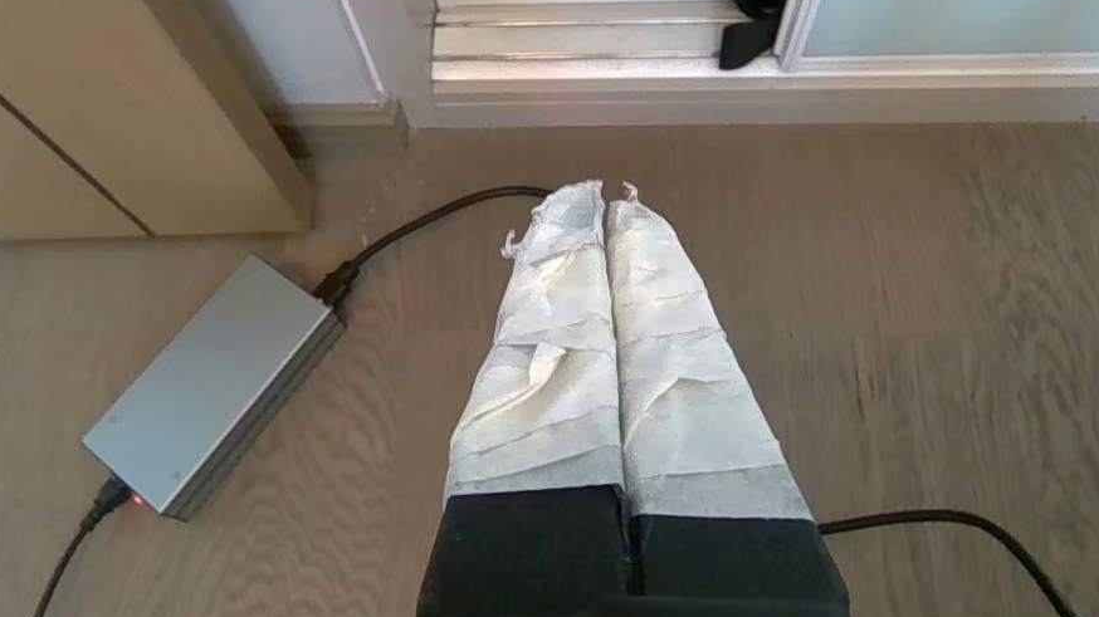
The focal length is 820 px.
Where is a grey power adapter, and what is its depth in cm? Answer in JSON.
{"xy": [179, 430], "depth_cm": 70.2}
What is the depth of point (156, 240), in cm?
85.2
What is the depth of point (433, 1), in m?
0.833
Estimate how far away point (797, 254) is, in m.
0.784
